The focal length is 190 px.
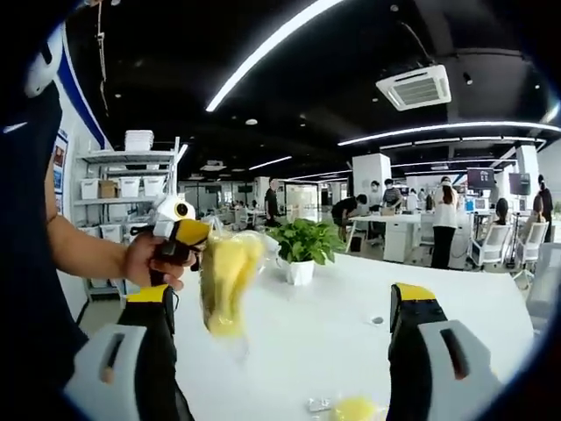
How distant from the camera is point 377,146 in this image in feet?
15.503

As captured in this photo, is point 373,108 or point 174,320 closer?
point 174,320

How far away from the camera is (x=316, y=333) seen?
459 millimetres

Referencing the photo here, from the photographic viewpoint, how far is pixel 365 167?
5292 millimetres

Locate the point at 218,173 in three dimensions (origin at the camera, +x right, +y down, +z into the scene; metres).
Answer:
(-2.082, -1.102, 5.757)

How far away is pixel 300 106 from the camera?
290.6cm

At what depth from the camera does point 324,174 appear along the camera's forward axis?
18.541ft

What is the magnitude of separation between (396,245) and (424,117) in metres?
2.545

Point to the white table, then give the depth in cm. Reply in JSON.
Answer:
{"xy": [351, 308], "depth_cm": 57.7}

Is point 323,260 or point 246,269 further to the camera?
point 323,260

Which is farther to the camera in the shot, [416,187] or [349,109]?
[416,187]

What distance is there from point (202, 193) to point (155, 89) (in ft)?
12.916

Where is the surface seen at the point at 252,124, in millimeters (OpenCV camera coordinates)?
(-638, -1733, 3614)

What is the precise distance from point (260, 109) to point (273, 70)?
107.9 centimetres

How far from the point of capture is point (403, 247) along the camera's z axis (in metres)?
2.561

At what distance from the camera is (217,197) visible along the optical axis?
579.5cm

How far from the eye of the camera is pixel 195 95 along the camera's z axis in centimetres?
233.3

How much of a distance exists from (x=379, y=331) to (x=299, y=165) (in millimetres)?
5429
